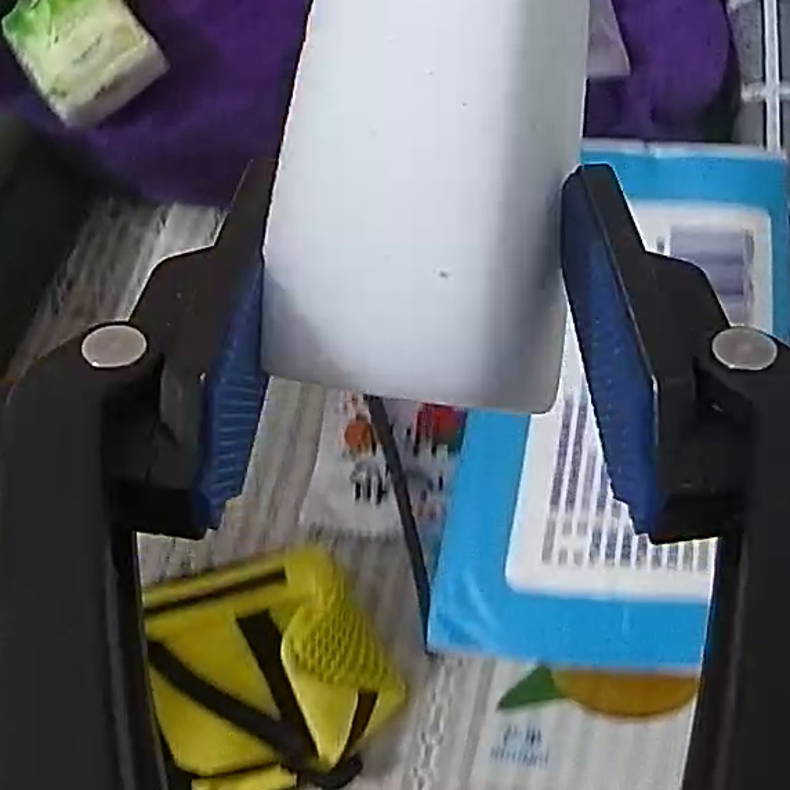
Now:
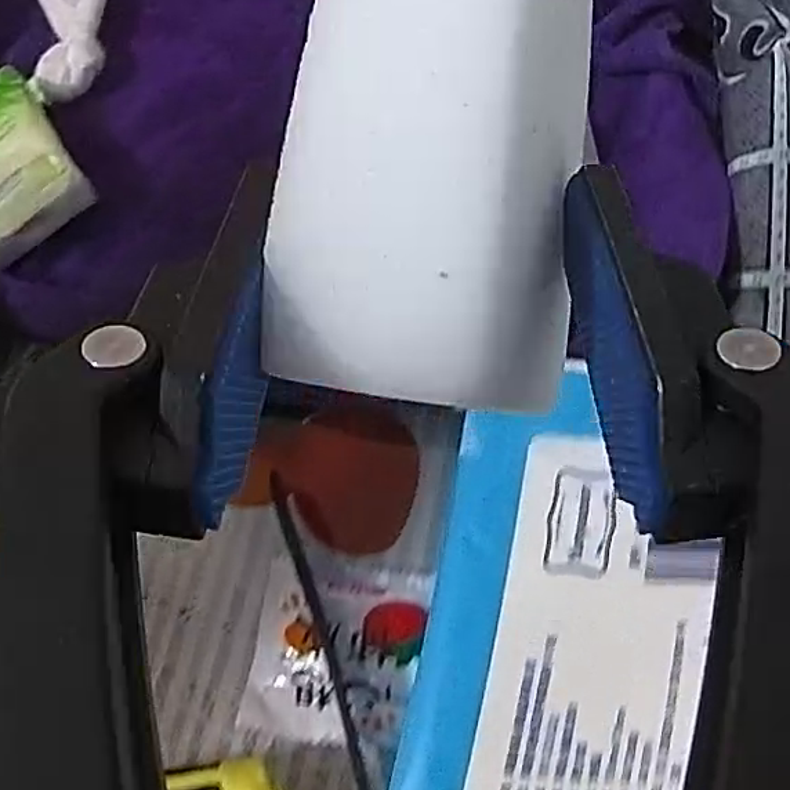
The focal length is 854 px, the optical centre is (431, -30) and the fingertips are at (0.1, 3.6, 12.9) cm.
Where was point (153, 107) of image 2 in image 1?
out of view
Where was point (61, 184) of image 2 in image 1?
[139, 51]
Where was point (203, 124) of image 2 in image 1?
[264, 3]
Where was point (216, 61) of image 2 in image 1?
out of view
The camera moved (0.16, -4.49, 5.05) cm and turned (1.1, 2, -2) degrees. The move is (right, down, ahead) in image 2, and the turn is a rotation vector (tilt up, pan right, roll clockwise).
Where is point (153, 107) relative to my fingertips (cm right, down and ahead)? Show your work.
In image 1: out of view, so can't triangulate
Depth by eye ≈ 36.1 cm
Right of the camera ≈ -12.3 cm
Down from the camera ≈ 6.1 cm
From the fingertips = (right, down, depth) - fingertips = (-12.3, 6.1, 36.1) - (0.1, 3.6, 12.9) = (-12.4, 2.5, 23.2) cm
Between the fingers? no
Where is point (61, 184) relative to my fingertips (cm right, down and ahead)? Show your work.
In image 1: (139, 51)
Lens distortion: too large to triangulate
Depth by eye ≈ 29.9 cm
Right of the camera ≈ -14.2 cm
Down from the camera ≈ 8.2 cm
From the fingertips = (right, down, depth) - fingertips = (-14.2, 8.2, 29.9) - (0.1, 3.6, 12.9) = (-14.3, 4.6, 17.0) cm
Between the fingers? no
